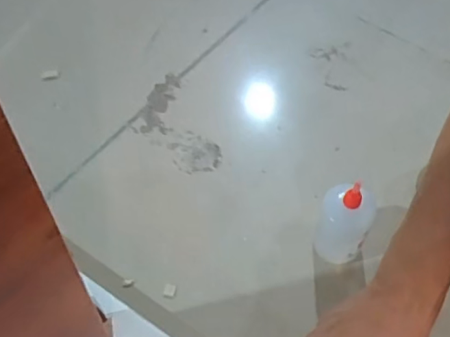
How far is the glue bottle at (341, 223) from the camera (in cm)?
52.0
